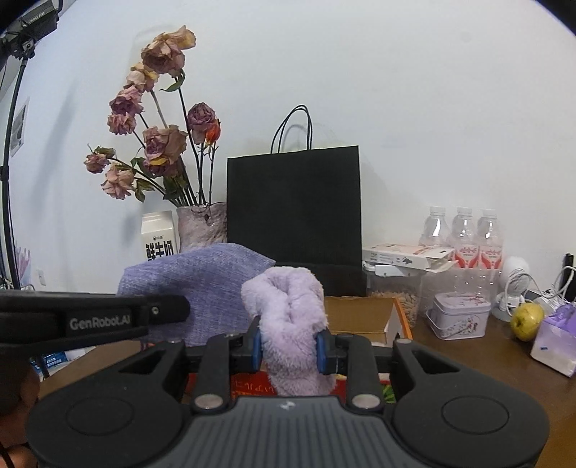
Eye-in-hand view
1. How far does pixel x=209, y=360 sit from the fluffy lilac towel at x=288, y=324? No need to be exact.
Around 2 in.
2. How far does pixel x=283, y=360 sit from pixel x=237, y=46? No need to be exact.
Around 28 in.
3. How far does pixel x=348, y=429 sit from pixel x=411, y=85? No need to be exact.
Around 24 in.
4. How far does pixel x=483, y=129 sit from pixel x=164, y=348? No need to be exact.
Around 25 in.
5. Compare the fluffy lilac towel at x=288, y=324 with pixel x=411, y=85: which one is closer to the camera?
The fluffy lilac towel at x=288, y=324.
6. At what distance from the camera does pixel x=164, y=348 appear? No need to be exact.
Around 3 in.
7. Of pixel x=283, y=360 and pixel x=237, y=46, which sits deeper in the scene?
Pixel x=237, y=46.
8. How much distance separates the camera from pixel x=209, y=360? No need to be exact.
Around 3 in.
